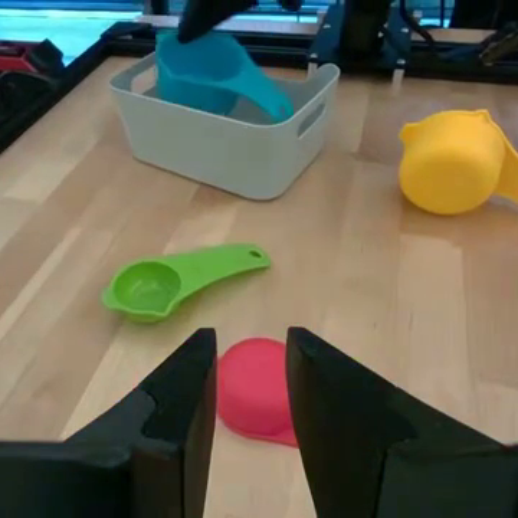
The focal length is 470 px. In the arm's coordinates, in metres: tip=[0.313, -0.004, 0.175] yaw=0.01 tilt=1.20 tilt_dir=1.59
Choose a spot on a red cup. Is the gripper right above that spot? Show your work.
Red cup: at (253, 387)
Where the gripper would land: below the image
Gap right in the image ≈ 0.015 m
Gap up in the image ≈ 0.087 m
Image right, in the arm's axes = (cos(yaw), sin(yaw)) = (cos(0.01), sin(0.01)) = (1.000, 0.010)
Image up, in the arm's axes = (-sin(yaw), cos(yaw)) = (-0.010, 1.000)
Move = gap right · image right + gap up · image up = 0.015 · (1.000, 0.010) + 0.087 · (-0.010, 1.000) = (0.014, 0.087) m
Target = tip + move = (0.313, -0.004) + (0.014, 0.087) = (0.327, 0.083) m
Distance to move = √(0.014² + 0.087²) = 0.088 m
Lined up (within 0.02 m)? 0.088 ≥ 0.02, so no
